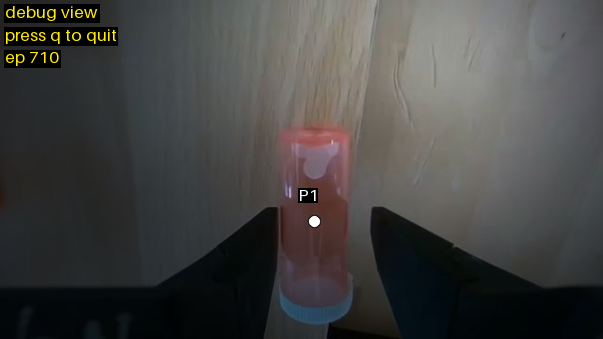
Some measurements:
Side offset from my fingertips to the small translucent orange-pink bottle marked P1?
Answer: Left 0.006 m
